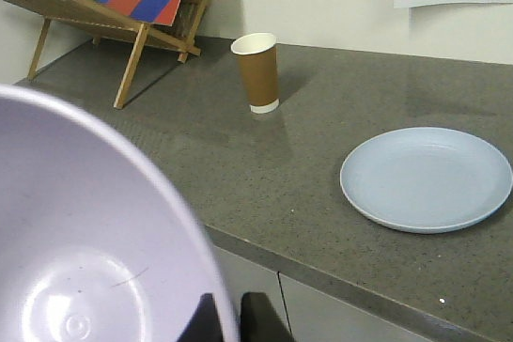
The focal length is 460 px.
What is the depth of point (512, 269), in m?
0.548
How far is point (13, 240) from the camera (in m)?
0.167
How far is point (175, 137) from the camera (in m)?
0.934
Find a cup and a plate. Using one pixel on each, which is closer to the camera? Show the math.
Cup: at (256, 49), depth ≈ 91.4 cm
Plate: at (418, 178), depth ≈ 68.5 cm
Comparison: 68.5 < 91.4
Closer to the camera: plate
